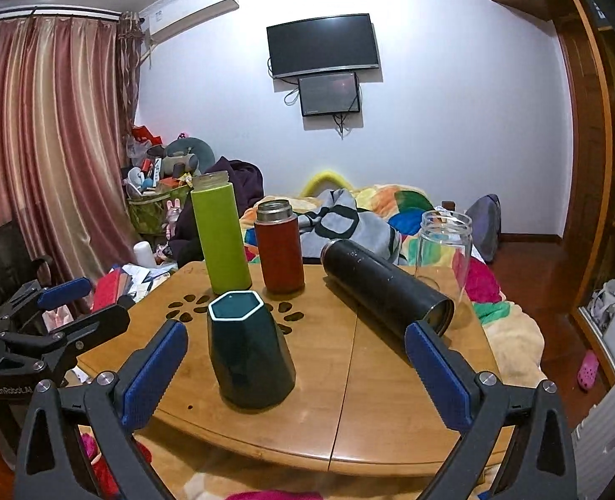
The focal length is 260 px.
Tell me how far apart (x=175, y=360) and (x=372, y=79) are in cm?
192.3

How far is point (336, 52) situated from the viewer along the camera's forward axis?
1.378 meters

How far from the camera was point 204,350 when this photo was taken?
0.270 meters

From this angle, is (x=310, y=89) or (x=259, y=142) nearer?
(x=310, y=89)

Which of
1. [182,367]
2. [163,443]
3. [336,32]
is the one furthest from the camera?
[336,32]

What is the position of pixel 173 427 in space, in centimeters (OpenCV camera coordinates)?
(-12.0, 16.3, 17.1)

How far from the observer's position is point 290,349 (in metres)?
0.267

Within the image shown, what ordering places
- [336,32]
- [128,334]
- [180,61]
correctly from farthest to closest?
1. [180,61]
2. [336,32]
3. [128,334]

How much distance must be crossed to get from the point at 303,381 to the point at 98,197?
2.010 meters

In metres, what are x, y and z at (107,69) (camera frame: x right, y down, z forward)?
(-1.689, -1.573, 1.293)

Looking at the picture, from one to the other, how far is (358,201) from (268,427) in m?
1.009

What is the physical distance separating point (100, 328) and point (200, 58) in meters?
2.336

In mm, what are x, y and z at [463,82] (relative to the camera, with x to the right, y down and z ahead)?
(1143, -1192, 1320)

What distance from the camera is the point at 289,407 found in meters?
0.196

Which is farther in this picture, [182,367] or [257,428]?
[182,367]

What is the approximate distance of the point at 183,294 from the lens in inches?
15.61

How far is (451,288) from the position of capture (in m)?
0.262

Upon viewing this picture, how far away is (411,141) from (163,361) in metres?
1.917

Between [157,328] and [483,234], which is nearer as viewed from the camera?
[157,328]

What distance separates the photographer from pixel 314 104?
158.2 centimetres

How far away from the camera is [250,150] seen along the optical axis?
1891mm

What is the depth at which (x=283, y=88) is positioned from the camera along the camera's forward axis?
1628mm

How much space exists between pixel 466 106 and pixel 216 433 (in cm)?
211.0
